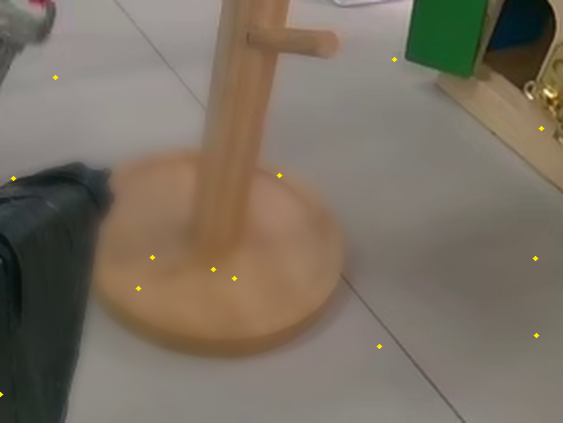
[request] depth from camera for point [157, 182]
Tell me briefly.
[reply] From the lens, point [157, 182] is about 40.7cm away.
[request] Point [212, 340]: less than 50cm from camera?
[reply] Yes
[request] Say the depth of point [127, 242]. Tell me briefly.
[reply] From the viewpoint of this photo, point [127, 242] is 37.4cm away.
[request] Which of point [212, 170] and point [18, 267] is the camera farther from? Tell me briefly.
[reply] When point [212, 170] and point [18, 267] are compared by camera distance, the farther is point [212, 170].
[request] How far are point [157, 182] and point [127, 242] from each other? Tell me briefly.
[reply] The direct distance between point [157, 182] and point [127, 242] works out to 4.5cm.
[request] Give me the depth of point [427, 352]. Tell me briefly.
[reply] The camera sees point [427, 352] at a depth of 37.4cm.
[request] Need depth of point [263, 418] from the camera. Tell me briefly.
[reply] Along the camera's viewing axis, point [263, 418] is 33.2cm out.
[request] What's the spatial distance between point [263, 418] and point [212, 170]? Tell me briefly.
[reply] Point [212, 170] lies at a distance from point [263, 418] of about 10.8cm.
